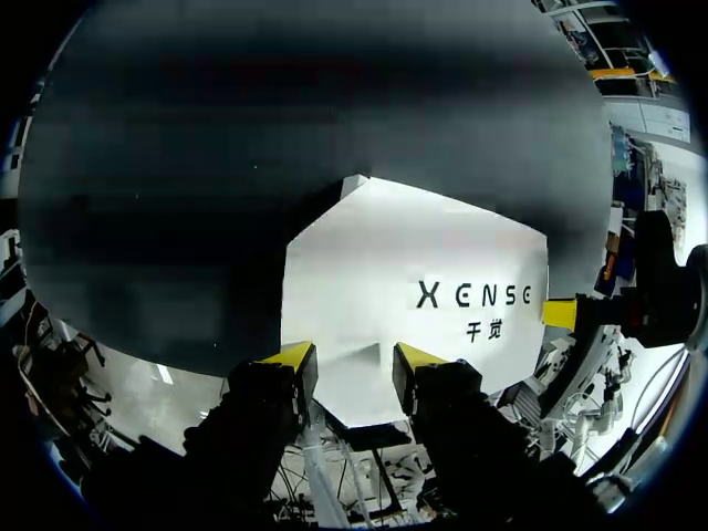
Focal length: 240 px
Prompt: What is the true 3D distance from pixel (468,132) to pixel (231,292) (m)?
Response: Roughly 0.234 m in a straight line.

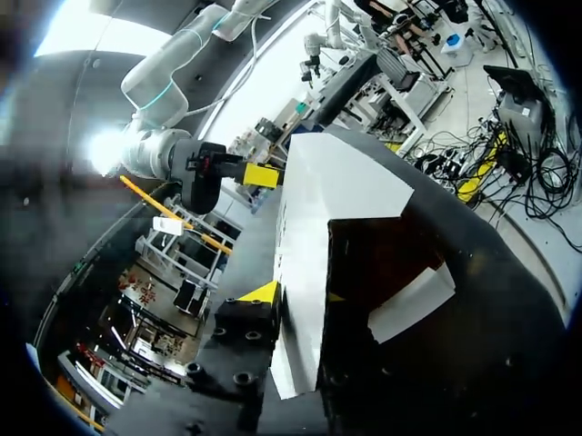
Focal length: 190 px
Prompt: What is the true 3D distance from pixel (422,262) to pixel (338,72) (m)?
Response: Roughly 4.509 m in a straight line.

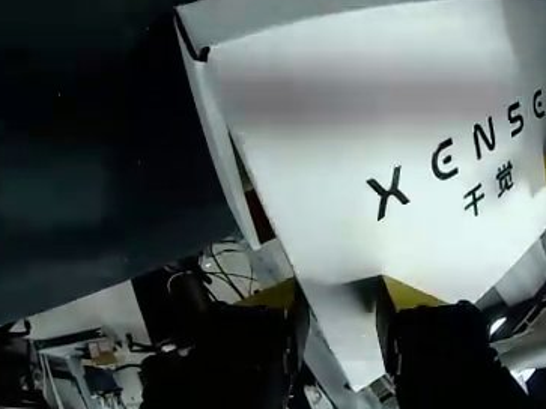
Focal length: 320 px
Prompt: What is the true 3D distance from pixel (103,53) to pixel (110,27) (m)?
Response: Roughly 0.011 m in a straight line.

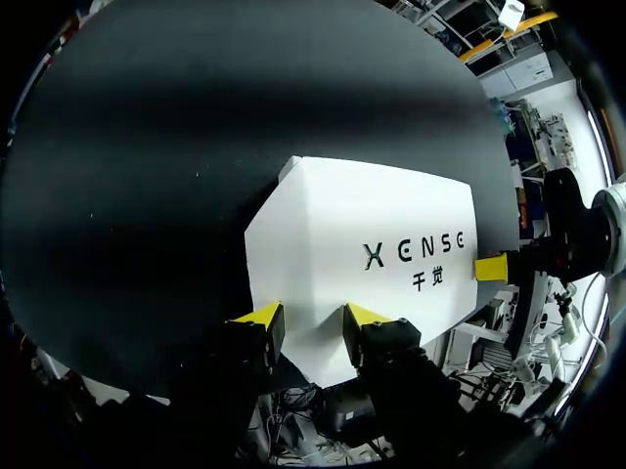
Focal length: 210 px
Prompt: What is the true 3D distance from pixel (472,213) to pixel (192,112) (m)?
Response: Roughly 0.281 m in a straight line.

